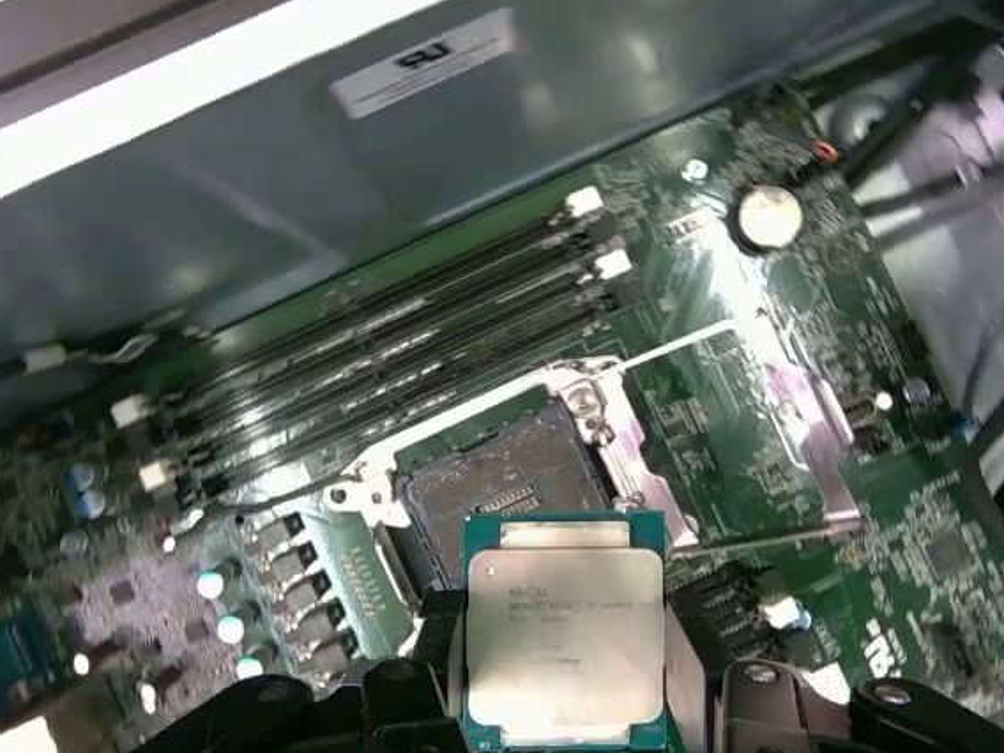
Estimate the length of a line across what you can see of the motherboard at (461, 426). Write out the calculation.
Physical span ≈ 29.0 cm
Edge pixels: (18, 426), (955, 427)
Apparent span = √((955 − 18)² + (427 − 426)²) = 937 px
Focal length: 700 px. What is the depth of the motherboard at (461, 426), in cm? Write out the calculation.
Depth = focal length × physical span / apparent span = 700 × 29.0 / 937 = 21.7 cm
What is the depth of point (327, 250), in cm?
19.6
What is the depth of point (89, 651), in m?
0.215
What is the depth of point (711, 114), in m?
0.227
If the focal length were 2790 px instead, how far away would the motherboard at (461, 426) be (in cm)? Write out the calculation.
Depth = focal length × physical span / apparent span = 2790 × 29.0 / 937 = 86.4 cm
